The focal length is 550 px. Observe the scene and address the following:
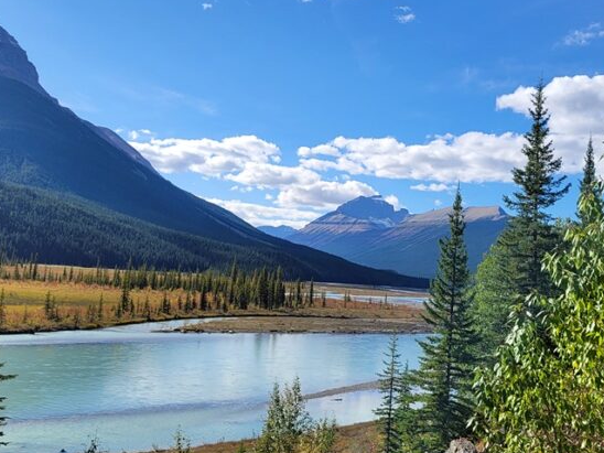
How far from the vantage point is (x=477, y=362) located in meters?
31.4

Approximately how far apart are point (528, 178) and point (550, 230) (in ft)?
9.95

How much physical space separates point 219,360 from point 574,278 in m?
65.2

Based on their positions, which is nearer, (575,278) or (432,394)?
(575,278)

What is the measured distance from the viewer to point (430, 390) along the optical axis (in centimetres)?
3121

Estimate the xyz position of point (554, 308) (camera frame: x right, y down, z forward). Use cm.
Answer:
(298, 96, 638)

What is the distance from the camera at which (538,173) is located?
94.3 ft

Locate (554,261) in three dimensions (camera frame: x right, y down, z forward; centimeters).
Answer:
(293, 41, 628)

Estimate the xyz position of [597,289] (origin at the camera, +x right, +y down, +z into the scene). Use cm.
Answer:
(331, 70, 605)

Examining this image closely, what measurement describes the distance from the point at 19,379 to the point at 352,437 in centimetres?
3138

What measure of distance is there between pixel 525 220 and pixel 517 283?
10.9 feet

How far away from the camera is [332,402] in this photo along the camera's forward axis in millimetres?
48251

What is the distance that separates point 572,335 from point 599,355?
0.56 metres

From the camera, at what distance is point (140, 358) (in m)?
66.0

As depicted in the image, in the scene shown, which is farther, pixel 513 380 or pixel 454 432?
pixel 454 432

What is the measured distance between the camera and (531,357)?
6352 millimetres

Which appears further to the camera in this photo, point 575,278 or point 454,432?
point 454,432

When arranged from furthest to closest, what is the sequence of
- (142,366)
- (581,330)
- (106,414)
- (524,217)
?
(142,366) > (106,414) > (524,217) > (581,330)

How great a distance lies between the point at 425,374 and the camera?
3056 cm

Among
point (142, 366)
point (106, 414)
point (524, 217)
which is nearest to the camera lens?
point (524, 217)

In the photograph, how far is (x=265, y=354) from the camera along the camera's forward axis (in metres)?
75.7

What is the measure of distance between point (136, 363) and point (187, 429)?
26473mm

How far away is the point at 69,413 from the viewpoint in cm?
4086
